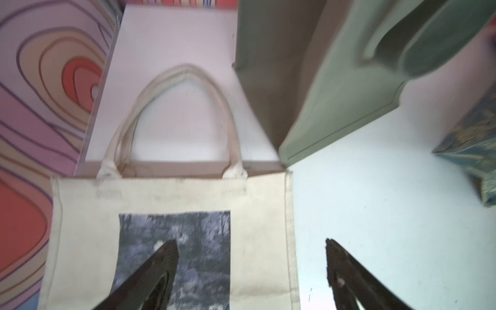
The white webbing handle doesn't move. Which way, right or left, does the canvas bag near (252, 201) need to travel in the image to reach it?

left

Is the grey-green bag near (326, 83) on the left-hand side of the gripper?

no

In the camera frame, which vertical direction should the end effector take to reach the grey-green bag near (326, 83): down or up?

up

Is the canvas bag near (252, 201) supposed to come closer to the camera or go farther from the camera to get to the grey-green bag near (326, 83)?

closer

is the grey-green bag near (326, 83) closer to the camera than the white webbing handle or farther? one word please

closer

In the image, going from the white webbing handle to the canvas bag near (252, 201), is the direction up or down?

down

